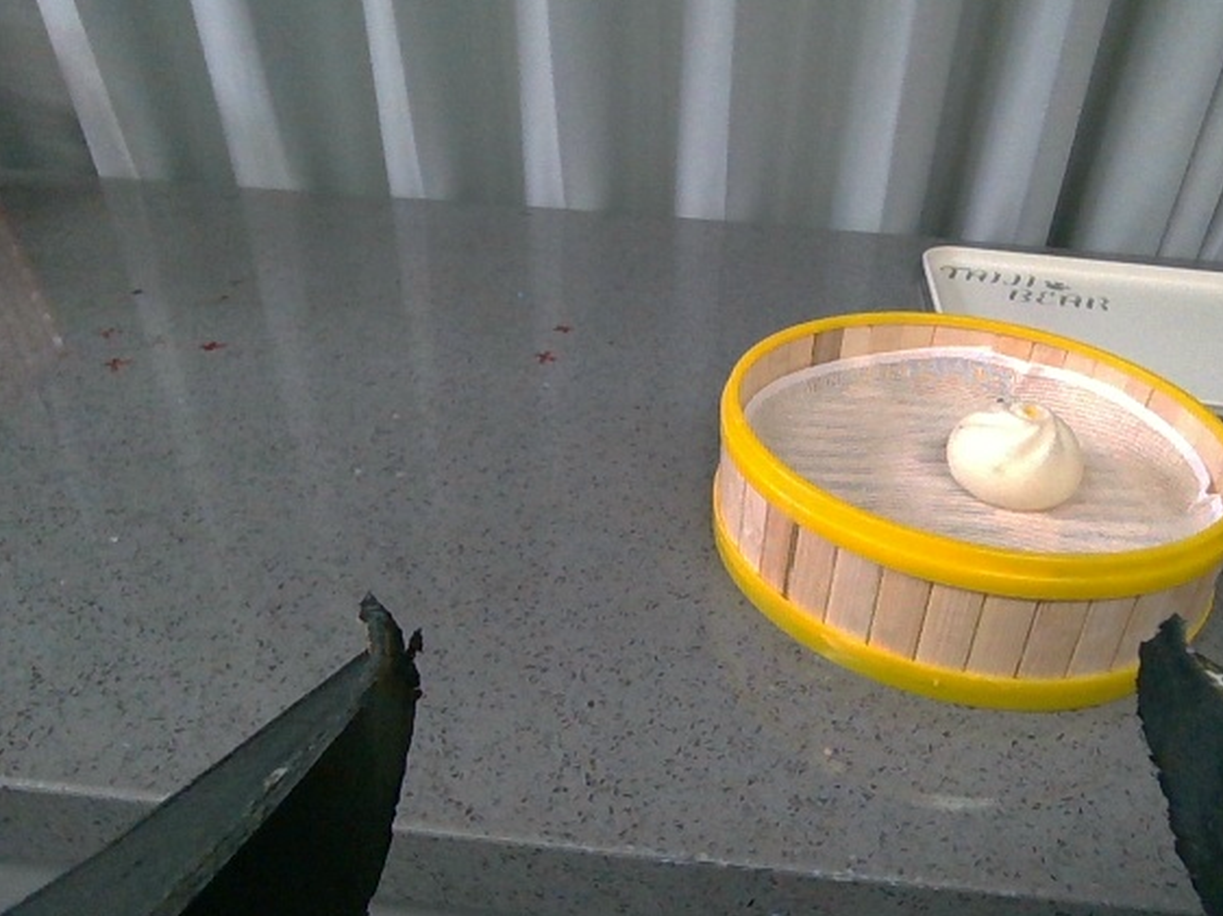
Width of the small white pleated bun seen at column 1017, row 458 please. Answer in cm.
5.9 cm, roughly.

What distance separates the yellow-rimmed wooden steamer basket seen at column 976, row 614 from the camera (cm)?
About 30.0 cm.

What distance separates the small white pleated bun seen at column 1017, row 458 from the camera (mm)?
369 mm.

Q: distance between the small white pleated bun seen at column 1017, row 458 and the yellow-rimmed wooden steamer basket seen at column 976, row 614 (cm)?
About 9.8 cm apart.

